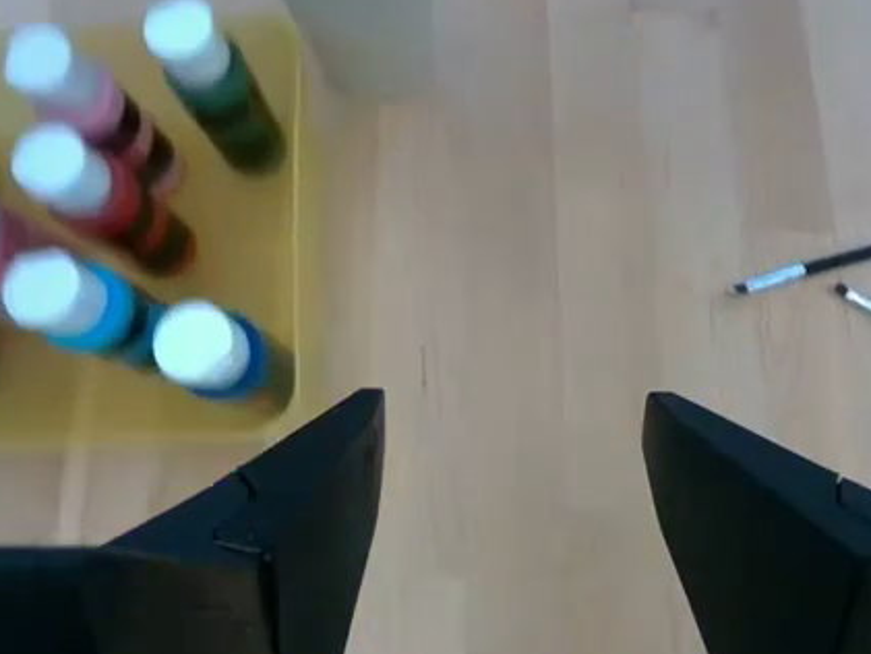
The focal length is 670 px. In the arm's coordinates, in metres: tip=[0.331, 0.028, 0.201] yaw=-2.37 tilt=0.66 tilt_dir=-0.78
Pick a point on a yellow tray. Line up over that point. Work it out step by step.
Yellow tray: at (65, 398)
Going straight down, the gripper lands at: (483, 483)
Offset right in the image ≈ -0.200 m
Offset up in the image ≈ 0.038 m
Image right, in the arm's axes = (cos(yaw), sin(yaw)) = (cos(-2.37), sin(-2.37)) = (-0.717, -0.697)
Image up, in the arm's axes = (-sin(yaw), cos(yaw)) = (0.697, -0.717)
Move = offset right · image right + offset up · image up = -0.200 · (-0.717, -0.697) + 0.038 · (0.697, -0.717) = (0.170, 0.112) m
New position = tip + move = (0.331, 0.028) + (0.170, 0.112) = (0.501, 0.140) m
Length of the move = √(0.170² + 0.112²) = 0.204 m
Lined up already (within 0.02 m)? 0.204 ≥ 0.02, so no
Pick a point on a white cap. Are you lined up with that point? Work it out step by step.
White cap: at (185, 40)
Going straight down, the gripper lands at: (483, 483)
Offset right in the image ≈ -0.113 m
Offset up in the image ≈ 0.156 m
Image right, in the arm's axes = (cos(yaw), sin(yaw)) = (cos(-2.37), sin(-2.37)) = (-0.717, -0.697)
Image up, in the arm's axes = (-sin(yaw), cos(yaw)) = (0.697, -0.717)
Move = offset right · image right + offset up · image up = -0.113 · (-0.717, -0.697) + 0.156 · (0.697, -0.717) = (0.190, -0.033) m
New position = tip + move = (0.331, 0.028) + (0.190, -0.033) = (0.521, -0.005) m
Length of the move = √(0.190² + (-0.033)²) = 0.193 m
Lined up (within 0.02 m)? 0.193 ≥ 0.02, so no
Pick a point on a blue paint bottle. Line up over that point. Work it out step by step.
Blue paint bottle: at (69, 299)
Going straight down, the gripper lands at: (483, 483)
Offset right in the image ≈ -0.144 m
Offset up in the image ≈ 0.056 m
Image right, in the arm's axes = (cos(yaw), sin(yaw)) = (cos(-2.37), sin(-2.37)) = (-0.717, -0.697)
Image up, in the arm's axes = (-sin(yaw), cos(yaw)) = (0.697, -0.717)
Move = offset right · image right + offset up · image up = -0.144 · (-0.717, -0.697) + 0.056 · (0.697, -0.717) = (0.142, 0.060) m
New position = tip + move = (0.331, 0.028) + (0.142, 0.060) = (0.473, 0.088) m
Length of the move = √(0.142² + 0.060²) = 0.154 m
Lined up already (within 0.02 m)? 0.154 ≥ 0.02, so no
